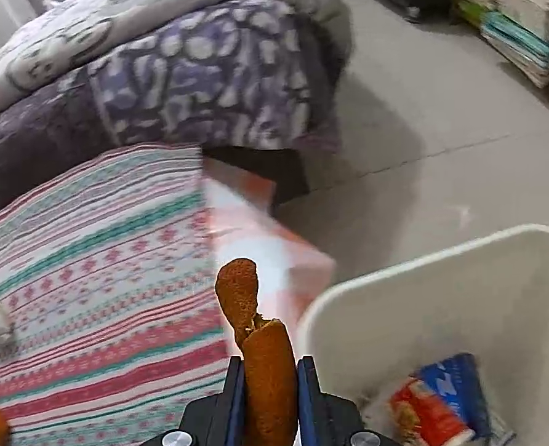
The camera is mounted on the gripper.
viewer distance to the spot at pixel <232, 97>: 17.5 inches.
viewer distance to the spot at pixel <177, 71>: 17.4 inches.
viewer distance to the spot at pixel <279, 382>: 4.0 inches.
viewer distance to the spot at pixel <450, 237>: 21.8 inches.
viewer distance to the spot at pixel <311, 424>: 3.1 inches.
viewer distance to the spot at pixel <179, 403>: 9.0 inches.
